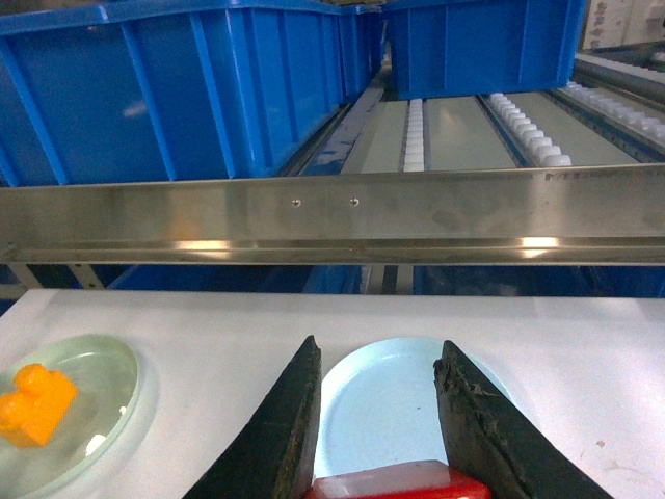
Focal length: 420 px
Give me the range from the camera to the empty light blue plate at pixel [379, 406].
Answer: approximately 38.6 centimeters
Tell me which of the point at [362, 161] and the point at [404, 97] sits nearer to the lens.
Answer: the point at [362, 161]
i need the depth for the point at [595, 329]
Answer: approximately 42.7 centimeters
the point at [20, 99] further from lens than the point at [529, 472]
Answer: yes
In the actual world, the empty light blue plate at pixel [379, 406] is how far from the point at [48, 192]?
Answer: approximately 41.3 centimeters
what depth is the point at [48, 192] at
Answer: approximately 44.4 centimeters
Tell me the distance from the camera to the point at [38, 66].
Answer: approximately 38.6 centimeters
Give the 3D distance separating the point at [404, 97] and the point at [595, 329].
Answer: approximately 55.9 centimeters
